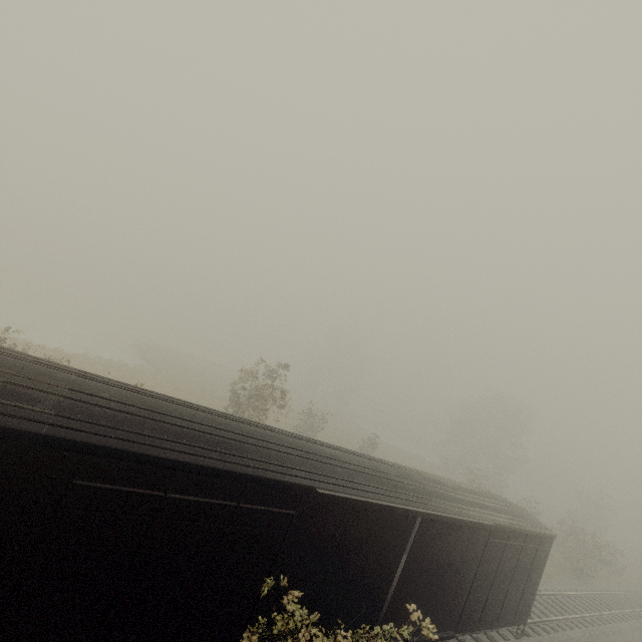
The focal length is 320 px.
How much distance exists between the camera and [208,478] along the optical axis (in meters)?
5.57

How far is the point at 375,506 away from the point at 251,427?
3.47 m

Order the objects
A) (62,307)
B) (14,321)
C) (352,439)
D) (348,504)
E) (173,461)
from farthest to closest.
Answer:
(62,307), (352,439), (14,321), (348,504), (173,461)

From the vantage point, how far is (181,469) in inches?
207

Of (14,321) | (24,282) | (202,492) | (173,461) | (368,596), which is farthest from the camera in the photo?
(24,282)

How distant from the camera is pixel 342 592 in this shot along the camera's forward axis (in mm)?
7492

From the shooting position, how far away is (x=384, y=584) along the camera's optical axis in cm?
821

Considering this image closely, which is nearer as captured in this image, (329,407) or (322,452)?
(322,452)

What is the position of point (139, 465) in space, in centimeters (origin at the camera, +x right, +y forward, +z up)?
(-282, 500, -226)

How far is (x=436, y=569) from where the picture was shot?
9297 millimetres

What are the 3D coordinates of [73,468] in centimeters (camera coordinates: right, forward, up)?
(-351, 456, -210)

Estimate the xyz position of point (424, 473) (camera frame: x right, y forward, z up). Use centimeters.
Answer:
(398, 1230, -586)

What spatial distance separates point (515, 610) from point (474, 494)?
14.6ft

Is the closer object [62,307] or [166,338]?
[62,307]

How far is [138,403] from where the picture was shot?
6.19 m

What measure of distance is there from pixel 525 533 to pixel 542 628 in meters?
8.50

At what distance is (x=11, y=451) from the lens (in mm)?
4195

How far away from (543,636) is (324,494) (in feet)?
56.3

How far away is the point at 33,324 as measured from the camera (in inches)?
1256

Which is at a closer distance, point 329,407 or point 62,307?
point 62,307

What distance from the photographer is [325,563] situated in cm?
716
